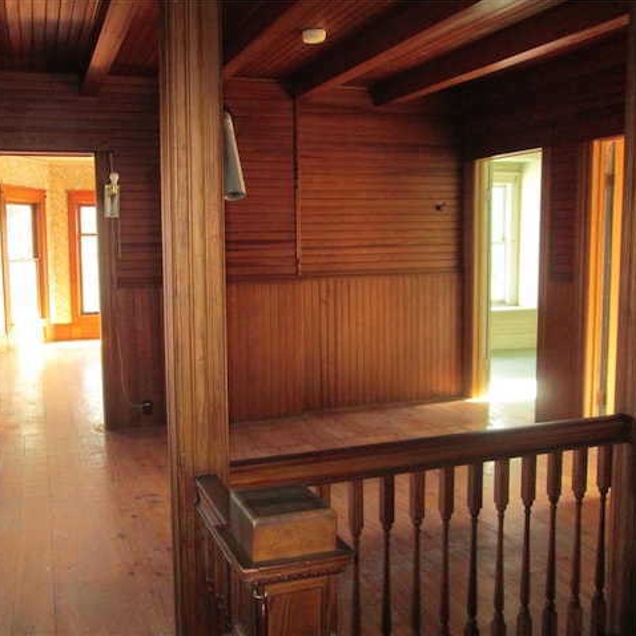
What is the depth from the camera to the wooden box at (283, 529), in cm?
120.1
